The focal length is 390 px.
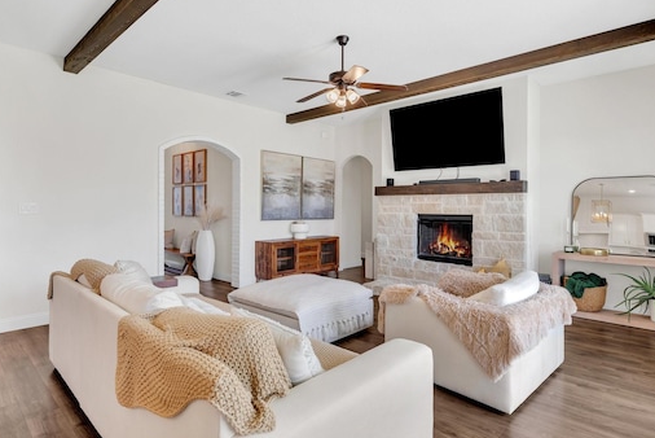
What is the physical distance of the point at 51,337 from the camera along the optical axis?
9.22 feet

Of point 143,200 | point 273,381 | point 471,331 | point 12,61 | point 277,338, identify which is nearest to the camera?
point 273,381

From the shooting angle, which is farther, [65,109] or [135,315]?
[65,109]

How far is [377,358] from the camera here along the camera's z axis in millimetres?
1615

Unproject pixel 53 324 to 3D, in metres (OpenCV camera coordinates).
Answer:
(-1.91, 0.74, 2.73)

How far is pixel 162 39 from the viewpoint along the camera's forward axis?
357cm

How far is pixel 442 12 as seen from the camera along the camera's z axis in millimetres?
3018

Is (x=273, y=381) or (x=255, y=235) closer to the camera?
(x=273, y=381)

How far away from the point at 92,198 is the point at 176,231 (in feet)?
10.1

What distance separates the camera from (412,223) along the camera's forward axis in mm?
5546

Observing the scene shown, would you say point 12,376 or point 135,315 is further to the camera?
point 12,376

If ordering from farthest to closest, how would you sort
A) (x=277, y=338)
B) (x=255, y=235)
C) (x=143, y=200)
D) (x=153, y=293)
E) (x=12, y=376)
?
(x=255, y=235) → (x=143, y=200) → (x=12, y=376) → (x=153, y=293) → (x=277, y=338)

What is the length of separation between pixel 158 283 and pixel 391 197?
135 inches

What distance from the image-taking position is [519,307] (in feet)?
7.69

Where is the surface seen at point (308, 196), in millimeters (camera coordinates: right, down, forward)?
(-320, -394, 6695)

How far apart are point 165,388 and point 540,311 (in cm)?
219

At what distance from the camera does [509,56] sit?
12.7ft

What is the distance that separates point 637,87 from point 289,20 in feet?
12.5

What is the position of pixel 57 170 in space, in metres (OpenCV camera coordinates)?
(-2.82, -0.51, 4.08)

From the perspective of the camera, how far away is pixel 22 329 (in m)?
3.87

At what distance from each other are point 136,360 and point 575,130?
507 cm

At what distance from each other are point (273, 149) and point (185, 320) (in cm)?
493

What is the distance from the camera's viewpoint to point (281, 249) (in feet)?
19.3
